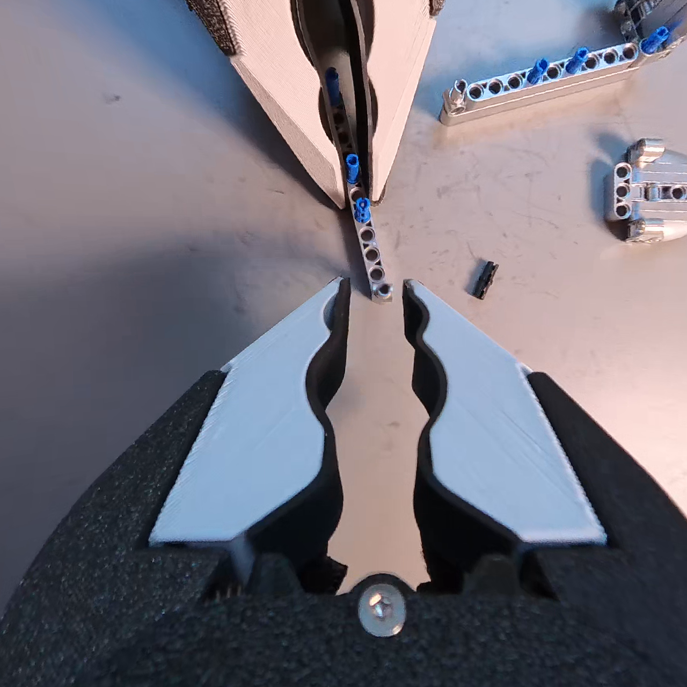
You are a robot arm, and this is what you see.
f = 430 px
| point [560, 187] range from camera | 17.5 cm |
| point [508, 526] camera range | 6.4 cm |
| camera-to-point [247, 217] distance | 18.1 cm |
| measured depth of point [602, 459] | 7.3 cm |
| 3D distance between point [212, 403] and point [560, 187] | 16.7 cm |
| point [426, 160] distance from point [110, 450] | 17.6 cm |
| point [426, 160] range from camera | 17.8 cm |
